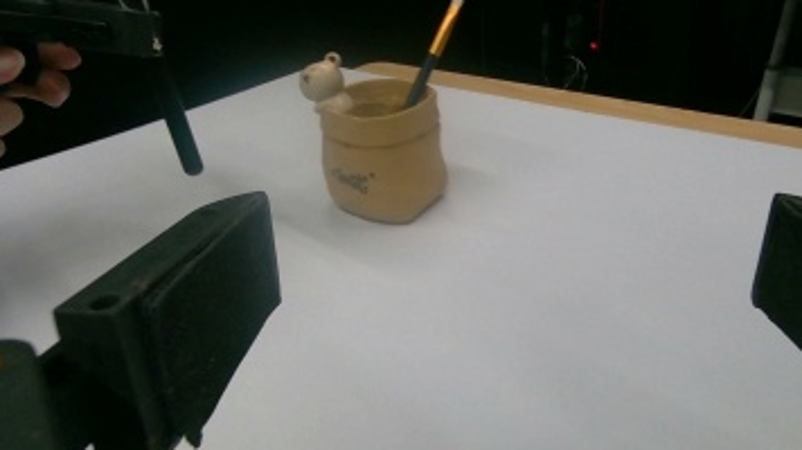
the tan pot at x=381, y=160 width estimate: 7.6 centimeters
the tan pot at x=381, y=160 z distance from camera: 29.9 centimeters
